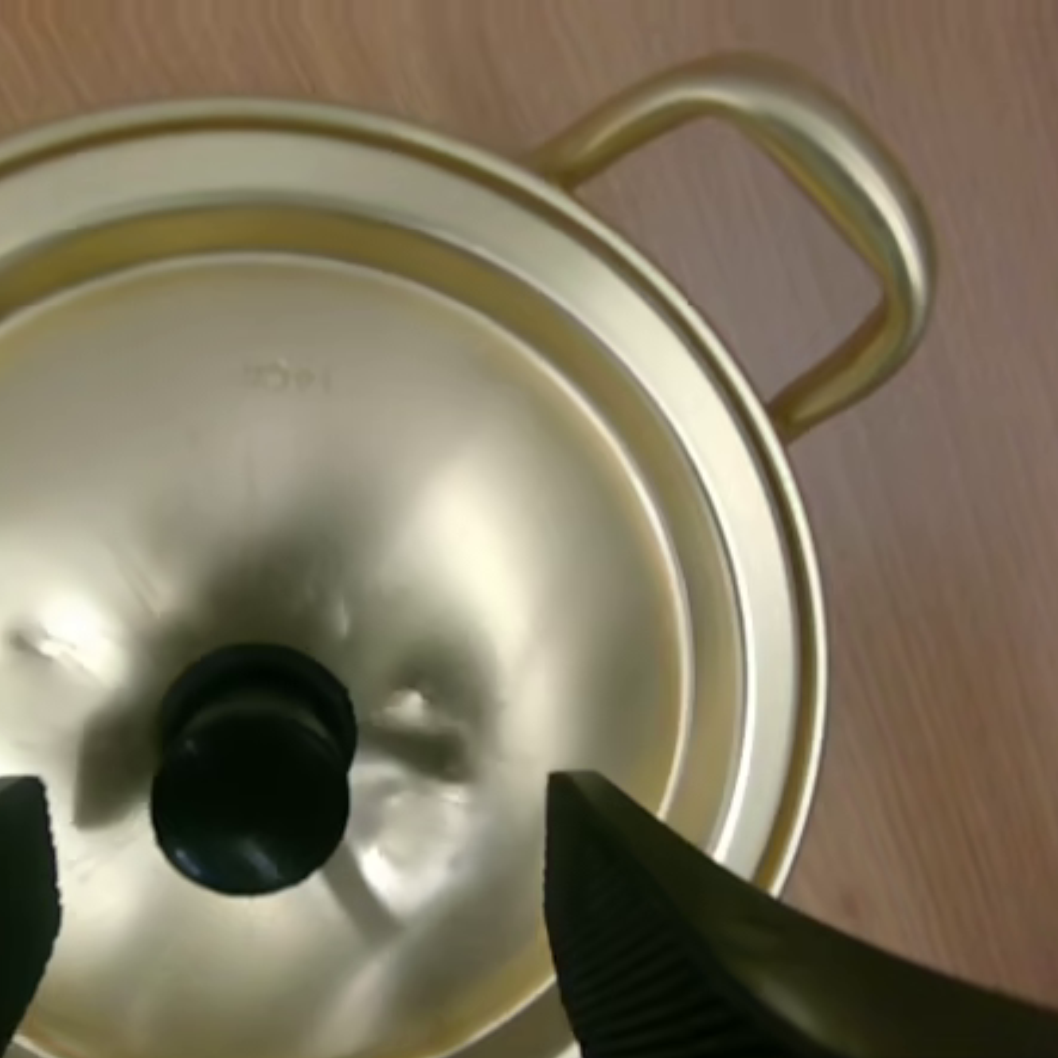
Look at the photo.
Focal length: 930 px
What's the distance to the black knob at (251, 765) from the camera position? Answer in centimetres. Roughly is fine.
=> 11cm
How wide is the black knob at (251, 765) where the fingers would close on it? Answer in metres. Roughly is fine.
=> 0.02m
